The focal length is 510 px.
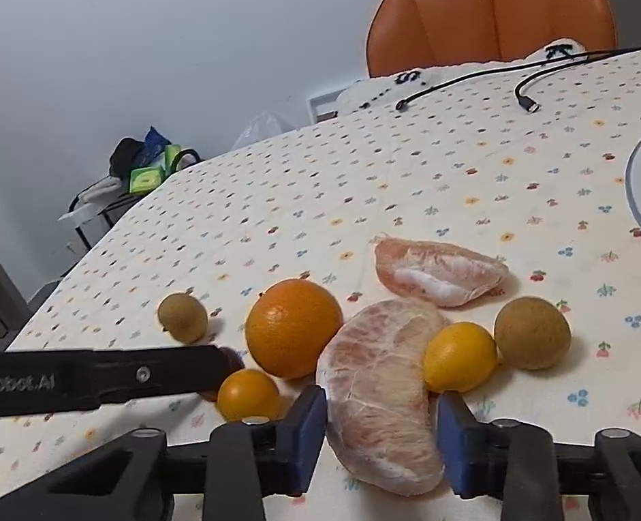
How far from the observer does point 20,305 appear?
2.535 meters

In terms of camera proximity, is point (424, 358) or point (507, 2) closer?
point (424, 358)

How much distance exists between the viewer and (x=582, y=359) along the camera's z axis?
163mm

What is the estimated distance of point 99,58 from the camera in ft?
6.029

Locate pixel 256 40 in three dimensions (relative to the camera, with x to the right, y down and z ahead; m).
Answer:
(-0.245, -0.782, 1.700)

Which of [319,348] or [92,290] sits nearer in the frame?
[319,348]

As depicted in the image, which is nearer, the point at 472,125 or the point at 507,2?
the point at 472,125

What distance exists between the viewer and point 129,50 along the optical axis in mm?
1798

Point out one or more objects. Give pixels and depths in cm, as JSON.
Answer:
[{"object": "small orange fruit", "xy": [248, 393], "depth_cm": 17.9}, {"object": "yellow kumquat", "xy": [460, 354], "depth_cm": 16.7}, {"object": "brown longan", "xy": [531, 332], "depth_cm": 16.0}, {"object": "big peeled pomelo segment", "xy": [380, 386], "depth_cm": 14.8}]

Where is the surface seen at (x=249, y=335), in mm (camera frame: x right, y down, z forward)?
(-30, 31, 208)

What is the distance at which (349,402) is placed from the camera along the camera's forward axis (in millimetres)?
141

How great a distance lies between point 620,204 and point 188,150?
1872 millimetres

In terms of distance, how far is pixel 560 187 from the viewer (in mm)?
264

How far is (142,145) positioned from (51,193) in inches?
28.80

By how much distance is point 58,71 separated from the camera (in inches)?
74.77

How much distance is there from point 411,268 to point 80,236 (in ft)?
7.205

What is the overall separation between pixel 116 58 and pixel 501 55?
157.5cm

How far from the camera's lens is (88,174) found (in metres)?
2.153
